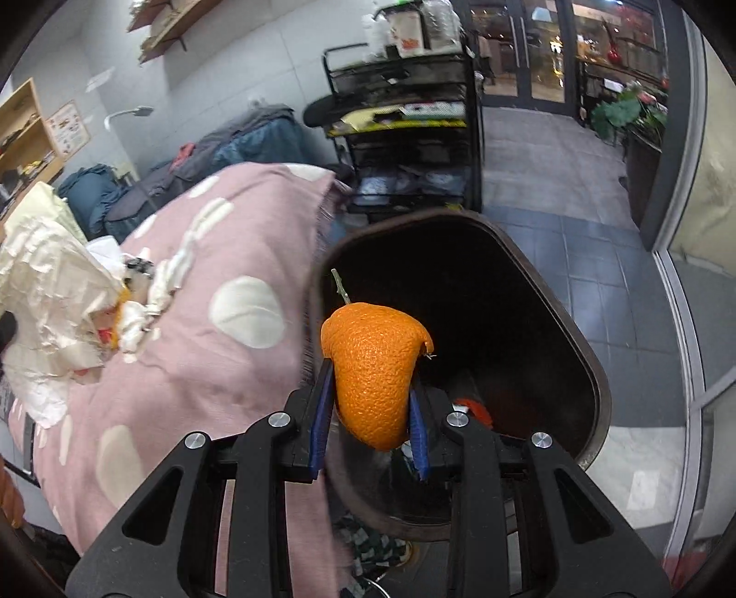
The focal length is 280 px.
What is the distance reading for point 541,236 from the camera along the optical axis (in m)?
1.164

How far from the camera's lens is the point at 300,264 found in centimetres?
29.6

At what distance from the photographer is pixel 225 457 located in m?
0.063

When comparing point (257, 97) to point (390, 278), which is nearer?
point (390, 278)

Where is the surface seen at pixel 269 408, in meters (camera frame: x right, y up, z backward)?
(-0.069, -0.076, -0.177)

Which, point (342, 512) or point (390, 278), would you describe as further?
point (390, 278)

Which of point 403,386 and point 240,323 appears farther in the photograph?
point 240,323

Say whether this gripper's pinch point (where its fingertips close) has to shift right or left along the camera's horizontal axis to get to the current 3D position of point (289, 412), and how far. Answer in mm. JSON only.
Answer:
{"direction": "left", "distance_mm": 26}

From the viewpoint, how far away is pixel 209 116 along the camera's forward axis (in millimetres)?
1270

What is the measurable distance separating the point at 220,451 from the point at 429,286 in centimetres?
33.7

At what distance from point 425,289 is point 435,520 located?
289 mm

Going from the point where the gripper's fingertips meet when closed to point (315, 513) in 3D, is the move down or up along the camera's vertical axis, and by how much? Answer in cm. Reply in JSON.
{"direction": "down", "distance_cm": 9.4}

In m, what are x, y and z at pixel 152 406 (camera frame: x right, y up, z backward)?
(-0.152, -0.076, -0.144)

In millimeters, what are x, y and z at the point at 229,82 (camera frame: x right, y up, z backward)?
(-754, 1160, -1054)

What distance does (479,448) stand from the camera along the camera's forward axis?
0.210 ft

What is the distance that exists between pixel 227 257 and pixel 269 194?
12.5 cm

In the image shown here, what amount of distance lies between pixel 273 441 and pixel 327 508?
11.8 cm

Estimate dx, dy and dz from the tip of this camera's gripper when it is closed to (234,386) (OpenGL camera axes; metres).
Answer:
(-0.089, -0.021, -0.035)

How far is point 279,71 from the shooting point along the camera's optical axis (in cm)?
96.5

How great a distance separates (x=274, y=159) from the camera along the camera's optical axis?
3.221 feet

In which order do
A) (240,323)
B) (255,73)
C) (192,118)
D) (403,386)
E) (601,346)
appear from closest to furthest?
1. (403,386)
2. (240,323)
3. (601,346)
4. (255,73)
5. (192,118)

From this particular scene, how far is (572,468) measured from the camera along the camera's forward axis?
0.165ft

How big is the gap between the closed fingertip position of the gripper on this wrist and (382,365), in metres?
0.037

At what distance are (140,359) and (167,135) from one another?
226.2cm

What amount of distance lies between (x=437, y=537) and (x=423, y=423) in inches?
4.54

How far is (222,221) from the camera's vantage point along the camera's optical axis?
0.989ft

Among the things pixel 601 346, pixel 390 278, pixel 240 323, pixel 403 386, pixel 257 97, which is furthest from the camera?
pixel 257 97
